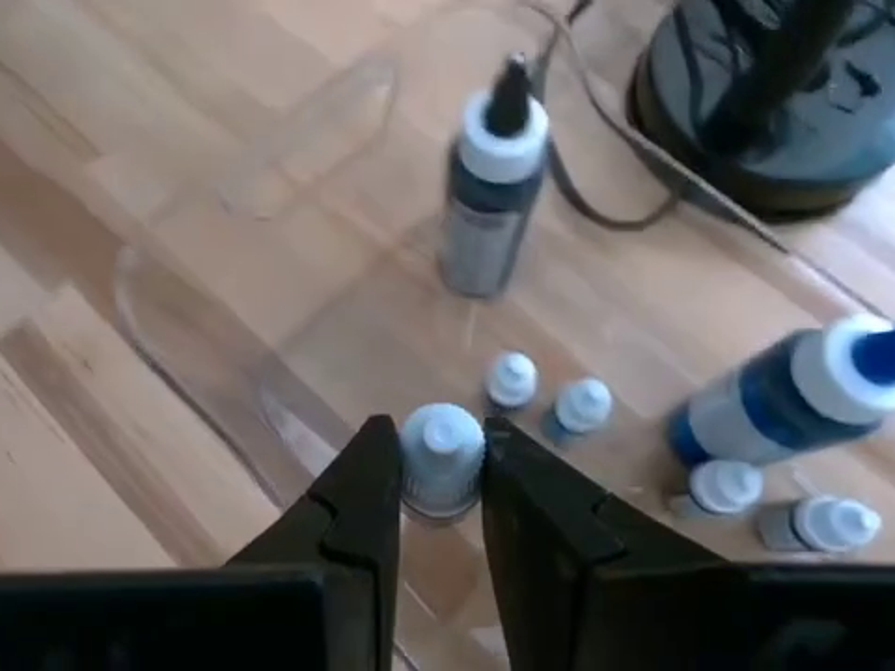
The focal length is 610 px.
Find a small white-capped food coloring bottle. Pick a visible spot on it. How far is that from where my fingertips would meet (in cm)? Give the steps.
Where the fingertips would meet: pixel (442, 438), depth ≈ 10.9 cm
Small white-capped food coloring bottle: pixel (442, 453), depth ≈ 9.1 cm
Ahead = object depth - fingertip depth = 9.1 - 10.9 = -1.8 cm
Right of the fingertips ≈ -0.2 cm
Down from the fingertips ≈ -0.1 cm
Total distance = √(ahead² + right² + down²) = √((-1.8)² + (-0.2)² + (-0.1)²) = 1.8 cm
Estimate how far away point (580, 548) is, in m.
0.062
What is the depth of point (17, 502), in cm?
25.1
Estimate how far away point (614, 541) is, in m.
0.062
